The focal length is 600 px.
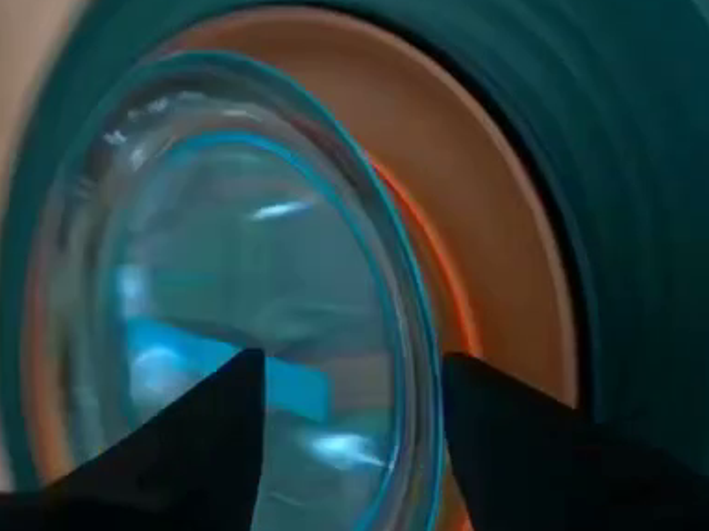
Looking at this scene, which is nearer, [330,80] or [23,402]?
[330,80]

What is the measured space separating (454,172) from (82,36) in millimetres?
158

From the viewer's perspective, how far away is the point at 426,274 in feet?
0.46

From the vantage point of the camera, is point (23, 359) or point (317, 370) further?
point (23, 359)

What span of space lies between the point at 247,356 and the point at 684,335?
0.267 feet

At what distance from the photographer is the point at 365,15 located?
0.502 feet

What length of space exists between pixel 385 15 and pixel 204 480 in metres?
0.12

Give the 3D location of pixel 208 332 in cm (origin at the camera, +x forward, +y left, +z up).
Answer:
(17.0, 4.2, -1.9)

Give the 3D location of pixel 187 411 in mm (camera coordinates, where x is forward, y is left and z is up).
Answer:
(76, 22, -19)

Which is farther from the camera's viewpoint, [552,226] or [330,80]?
[330,80]

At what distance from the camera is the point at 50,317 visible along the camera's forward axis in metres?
0.20

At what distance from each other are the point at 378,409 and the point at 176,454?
8.4 centimetres

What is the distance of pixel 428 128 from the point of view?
14.2cm

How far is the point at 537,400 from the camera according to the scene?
0.09 metres

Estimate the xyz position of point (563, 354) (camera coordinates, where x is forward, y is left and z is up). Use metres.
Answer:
(0.123, -0.042, -0.018)

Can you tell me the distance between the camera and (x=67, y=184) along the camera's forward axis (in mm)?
200

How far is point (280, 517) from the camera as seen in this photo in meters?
0.15

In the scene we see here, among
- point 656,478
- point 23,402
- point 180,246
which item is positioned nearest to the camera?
point 656,478

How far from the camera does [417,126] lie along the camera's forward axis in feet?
0.47

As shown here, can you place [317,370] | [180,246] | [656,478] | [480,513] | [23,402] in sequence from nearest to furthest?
[656,478], [480,513], [317,370], [180,246], [23,402]

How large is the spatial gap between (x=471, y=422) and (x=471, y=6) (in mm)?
97

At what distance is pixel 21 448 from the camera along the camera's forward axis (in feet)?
0.68

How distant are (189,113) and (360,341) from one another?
0.09 meters
